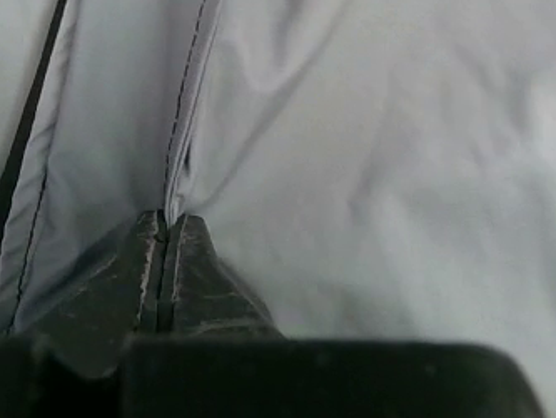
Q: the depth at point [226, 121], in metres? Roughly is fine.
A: ~0.16 metres.
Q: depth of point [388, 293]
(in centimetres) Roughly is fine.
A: ~17 centimetres.
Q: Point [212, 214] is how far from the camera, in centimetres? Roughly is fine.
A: ~16 centimetres.
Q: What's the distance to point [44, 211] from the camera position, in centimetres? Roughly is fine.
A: ~14 centimetres.
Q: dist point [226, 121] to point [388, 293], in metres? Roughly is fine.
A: ~0.06 metres.
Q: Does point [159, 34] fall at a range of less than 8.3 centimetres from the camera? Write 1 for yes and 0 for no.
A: 0
